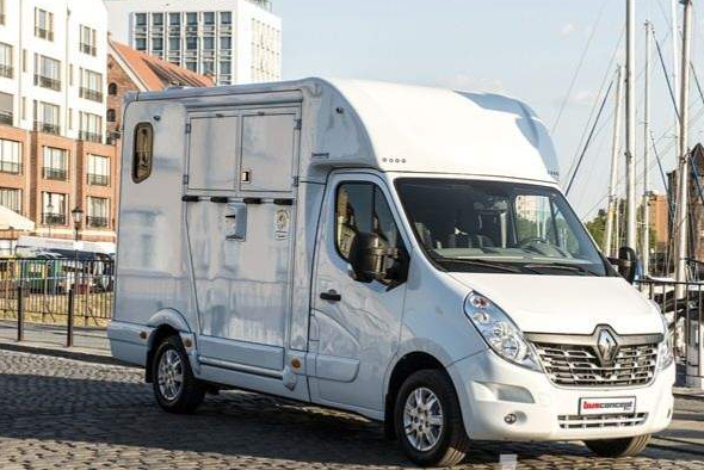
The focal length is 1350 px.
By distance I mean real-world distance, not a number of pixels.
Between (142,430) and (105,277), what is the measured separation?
15.1 m

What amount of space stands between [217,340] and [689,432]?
436 centimetres

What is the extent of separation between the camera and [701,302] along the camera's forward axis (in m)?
15.4

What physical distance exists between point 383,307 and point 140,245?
13.2 ft

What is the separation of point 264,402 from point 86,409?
6.31 ft

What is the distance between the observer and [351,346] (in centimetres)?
1085

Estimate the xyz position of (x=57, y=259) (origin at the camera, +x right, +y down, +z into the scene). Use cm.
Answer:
(-654, 54, 3024)

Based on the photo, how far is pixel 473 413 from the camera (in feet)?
31.2

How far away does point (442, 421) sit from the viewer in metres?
9.76

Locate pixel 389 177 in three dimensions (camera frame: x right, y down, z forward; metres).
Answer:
(0.30, -0.46, 10.77)

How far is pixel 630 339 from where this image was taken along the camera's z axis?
32.4 ft

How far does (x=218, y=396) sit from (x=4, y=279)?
1685 cm

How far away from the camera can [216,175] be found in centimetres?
1265

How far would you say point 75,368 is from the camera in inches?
736

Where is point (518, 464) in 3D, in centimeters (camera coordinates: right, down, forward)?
(126, 174, 1026)

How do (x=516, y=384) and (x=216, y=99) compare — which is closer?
(x=516, y=384)

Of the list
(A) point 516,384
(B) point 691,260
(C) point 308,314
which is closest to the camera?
(A) point 516,384

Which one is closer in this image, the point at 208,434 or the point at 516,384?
the point at 516,384

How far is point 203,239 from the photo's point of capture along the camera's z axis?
12781 mm

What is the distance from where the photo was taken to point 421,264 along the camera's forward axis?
10207 millimetres

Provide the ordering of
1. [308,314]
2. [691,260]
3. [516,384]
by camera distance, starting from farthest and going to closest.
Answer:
1. [691,260]
2. [308,314]
3. [516,384]

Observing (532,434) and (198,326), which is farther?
(198,326)

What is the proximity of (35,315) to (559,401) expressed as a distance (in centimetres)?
2289
